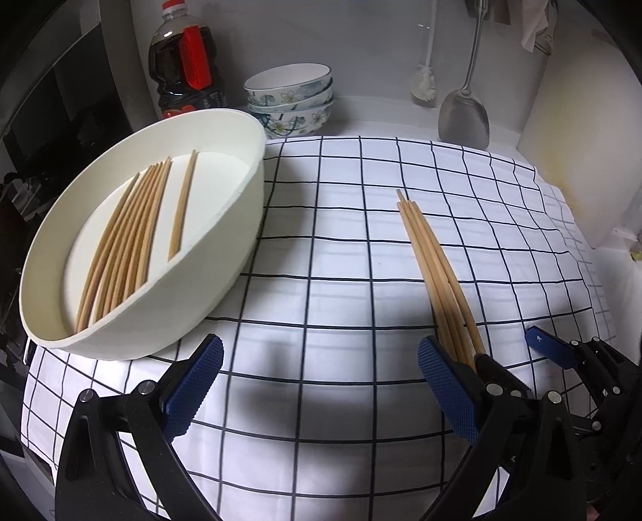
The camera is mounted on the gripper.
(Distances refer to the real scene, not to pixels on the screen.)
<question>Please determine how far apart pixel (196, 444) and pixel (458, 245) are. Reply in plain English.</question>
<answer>That's roughly 26.7 centimeters.</answer>
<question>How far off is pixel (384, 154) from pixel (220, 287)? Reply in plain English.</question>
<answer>Just about 23.3 centimeters.</answer>
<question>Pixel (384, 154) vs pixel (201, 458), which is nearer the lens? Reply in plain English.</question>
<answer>The nearer one is pixel (201, 458).</answer>
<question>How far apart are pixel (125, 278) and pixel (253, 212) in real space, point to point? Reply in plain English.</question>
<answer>That's roughly 12.8 centimeters.</answer>
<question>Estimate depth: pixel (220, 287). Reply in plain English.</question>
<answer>Close to 15.1 centimeters.</answer>
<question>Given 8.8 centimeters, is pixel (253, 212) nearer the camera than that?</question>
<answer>No</answer>
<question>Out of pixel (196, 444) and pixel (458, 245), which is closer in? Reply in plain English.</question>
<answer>pixel (196, 444)</answer>
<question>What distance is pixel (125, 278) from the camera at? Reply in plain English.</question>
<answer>Depth: 16.0 centimeters.</answer>
